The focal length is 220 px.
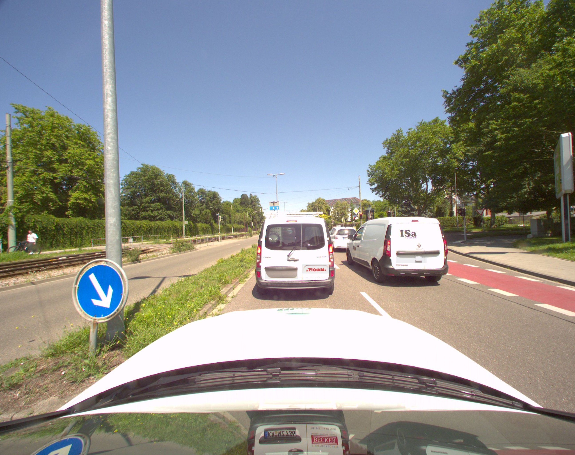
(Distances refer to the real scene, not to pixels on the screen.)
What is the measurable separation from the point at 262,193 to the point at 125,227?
18.1 meters

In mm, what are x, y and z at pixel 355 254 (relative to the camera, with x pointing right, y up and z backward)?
(2322, -998, -7816)

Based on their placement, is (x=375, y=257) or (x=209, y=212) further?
(x=209, y=212)

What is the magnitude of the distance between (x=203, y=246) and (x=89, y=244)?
13300mm

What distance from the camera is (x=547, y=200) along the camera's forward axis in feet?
60.3

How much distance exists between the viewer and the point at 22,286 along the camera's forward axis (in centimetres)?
652

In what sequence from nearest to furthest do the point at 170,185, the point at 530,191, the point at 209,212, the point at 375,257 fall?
the point at 375,257
the point at 530,191
the point at 170,185
the point at 209,212

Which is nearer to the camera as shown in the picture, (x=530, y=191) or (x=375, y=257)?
(x=375, y=257)

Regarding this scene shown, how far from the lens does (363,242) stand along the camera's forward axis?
274 inches

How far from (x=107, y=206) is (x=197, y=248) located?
16.1 metres

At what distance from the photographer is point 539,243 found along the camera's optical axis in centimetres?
1199

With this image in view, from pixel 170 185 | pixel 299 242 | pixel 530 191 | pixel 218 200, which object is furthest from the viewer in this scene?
pixel 218 200

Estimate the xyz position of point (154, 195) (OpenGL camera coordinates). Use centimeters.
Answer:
(-2706, 597, -4232)

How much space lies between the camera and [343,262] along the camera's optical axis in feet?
30.0

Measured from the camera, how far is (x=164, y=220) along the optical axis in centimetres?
4084

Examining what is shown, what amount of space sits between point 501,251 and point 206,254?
53.4ft

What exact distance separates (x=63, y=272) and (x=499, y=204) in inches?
1035

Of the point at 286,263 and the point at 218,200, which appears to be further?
the point at 218,200

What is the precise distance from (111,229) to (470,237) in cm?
3968

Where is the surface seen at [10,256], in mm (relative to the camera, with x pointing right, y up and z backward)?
(-17124, -1797, -13112)

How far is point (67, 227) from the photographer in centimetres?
2065

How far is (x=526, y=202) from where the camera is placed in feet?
53.6

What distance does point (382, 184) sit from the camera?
40.9 m
